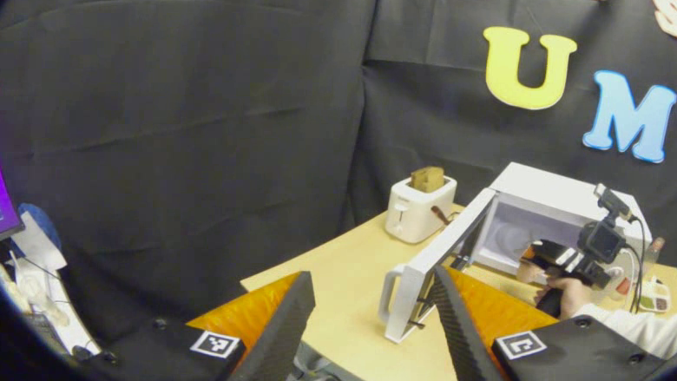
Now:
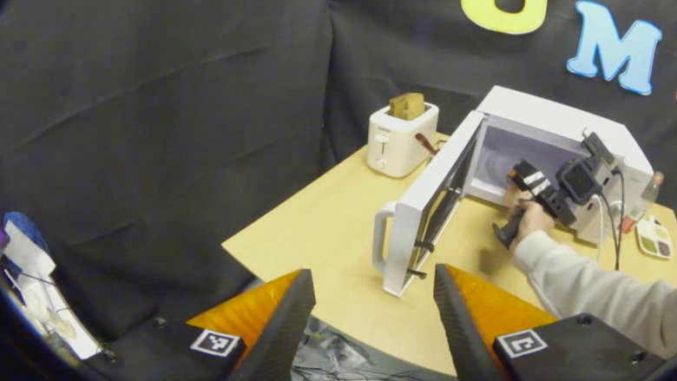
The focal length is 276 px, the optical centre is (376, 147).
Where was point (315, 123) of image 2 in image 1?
[340, 183]
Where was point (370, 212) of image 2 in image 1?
[381, 271]
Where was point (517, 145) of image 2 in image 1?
[527, 218]
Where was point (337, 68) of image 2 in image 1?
[366, 133]
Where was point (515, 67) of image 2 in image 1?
[533, 142]
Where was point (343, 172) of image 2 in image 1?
[360, 233]
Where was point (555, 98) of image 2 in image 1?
[569, 173]
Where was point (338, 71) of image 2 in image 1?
[367, 136]
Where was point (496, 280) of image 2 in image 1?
hidden
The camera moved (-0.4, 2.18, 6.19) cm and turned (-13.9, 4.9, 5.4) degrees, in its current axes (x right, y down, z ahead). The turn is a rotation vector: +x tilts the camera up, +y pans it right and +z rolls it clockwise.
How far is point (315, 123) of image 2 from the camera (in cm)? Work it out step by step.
In image 1: (340, 183)
Lens distortion: small
Without the rotation = (340, 183) rotated by (13.9, -4.9, -5.4) degrees = (316, 120)
Parallax in y = 120 - 123 = -3 px, too small to triangulate
Estimated depth ≈ 110.5 cm
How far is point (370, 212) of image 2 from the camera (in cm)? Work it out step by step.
In image 1: (381, 271)
Lens distortion: too large to triangulate
Estimated depth ≈ 63.1 cm
